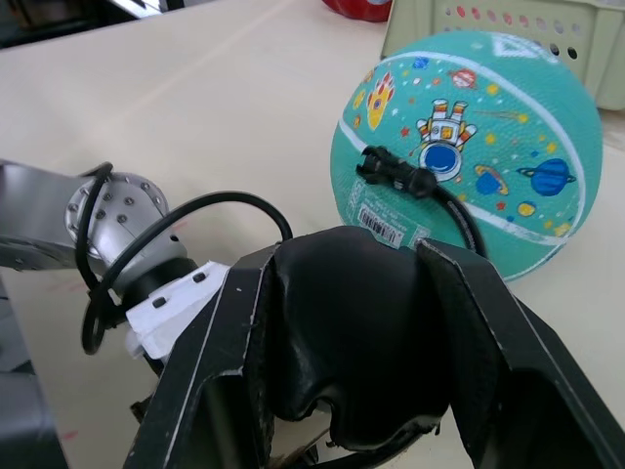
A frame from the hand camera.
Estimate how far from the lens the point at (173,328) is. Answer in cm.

18.2 cm.

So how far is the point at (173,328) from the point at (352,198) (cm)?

13.5 cm.

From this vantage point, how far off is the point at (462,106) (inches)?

8.1 in.

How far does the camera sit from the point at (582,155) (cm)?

20.5 cm.

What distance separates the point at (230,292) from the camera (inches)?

2.8 in.

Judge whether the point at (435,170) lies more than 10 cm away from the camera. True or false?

True.

